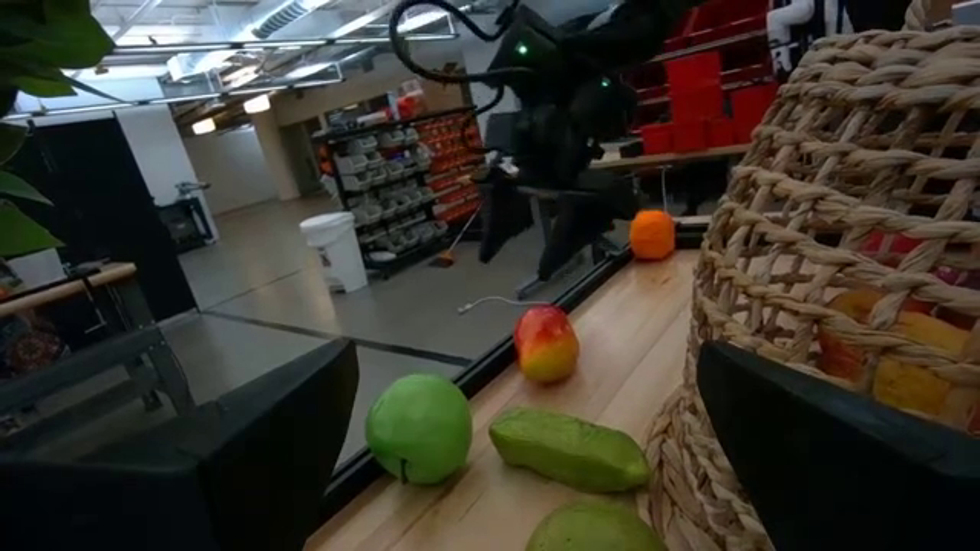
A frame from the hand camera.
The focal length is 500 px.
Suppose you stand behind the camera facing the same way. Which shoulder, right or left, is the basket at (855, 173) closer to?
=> right
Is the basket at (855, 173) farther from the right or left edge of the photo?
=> left
